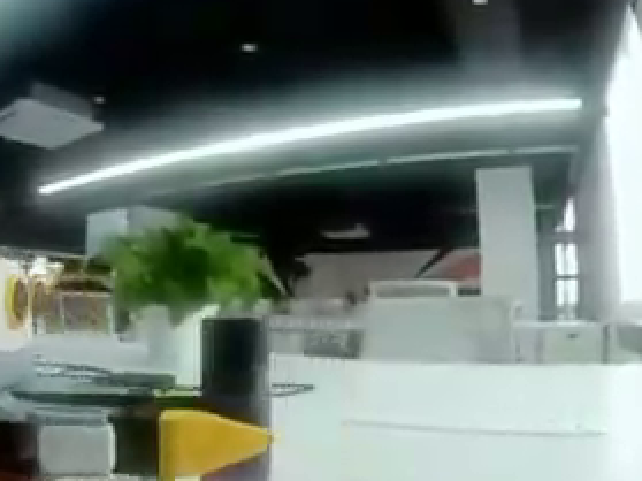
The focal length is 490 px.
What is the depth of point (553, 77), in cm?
300.0
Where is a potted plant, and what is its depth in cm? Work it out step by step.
Position in the image: (180, 270)
Opposite edges: (138, 333), (217, 231)
Span in the image = √((217 - 138)² + (333 - 231)²) = 129 px
Real span ≈ 26.2 cm
Distance from the camera = focal length · real span / span in the image = 490 · 26.2 / 129 = 99.5 cm
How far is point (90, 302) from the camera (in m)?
3.277
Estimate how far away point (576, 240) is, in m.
4.263
